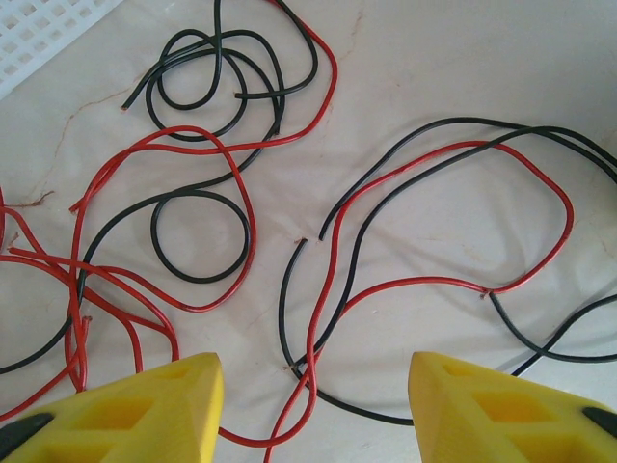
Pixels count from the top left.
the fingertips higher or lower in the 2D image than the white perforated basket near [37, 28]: lower
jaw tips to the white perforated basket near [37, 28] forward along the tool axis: 15.5 centimetres
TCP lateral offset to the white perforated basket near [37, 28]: 14.7 centimetres left
